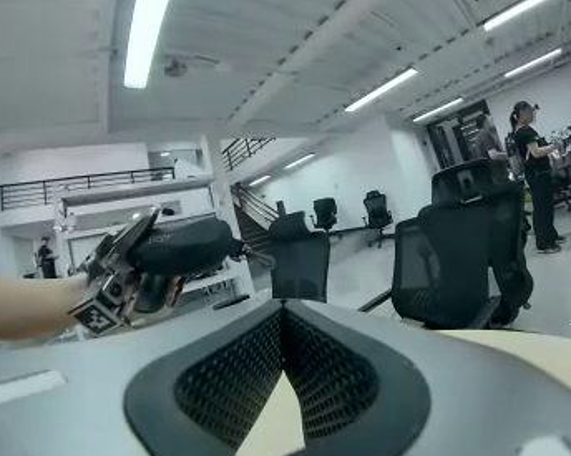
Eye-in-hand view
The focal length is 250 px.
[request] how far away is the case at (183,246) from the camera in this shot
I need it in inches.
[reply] 9.5
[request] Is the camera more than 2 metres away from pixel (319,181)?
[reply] Yes
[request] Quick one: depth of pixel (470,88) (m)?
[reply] 3.693
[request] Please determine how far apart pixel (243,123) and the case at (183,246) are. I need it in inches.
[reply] 143.0
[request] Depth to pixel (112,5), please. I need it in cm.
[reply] 96.1
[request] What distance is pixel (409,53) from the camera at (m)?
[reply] 2.618
